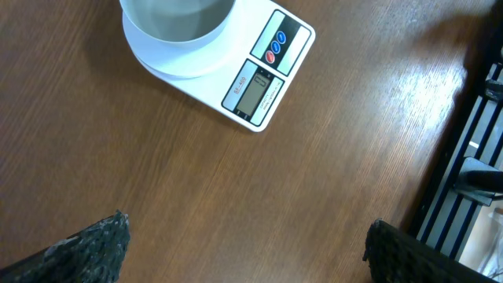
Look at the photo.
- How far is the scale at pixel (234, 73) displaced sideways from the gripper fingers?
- 2.1cm left.
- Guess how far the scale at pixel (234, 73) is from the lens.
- 31.2cm.
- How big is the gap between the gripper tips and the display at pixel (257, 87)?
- 24.3cm.
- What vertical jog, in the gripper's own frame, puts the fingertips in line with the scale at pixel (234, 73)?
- 1.0cm up.
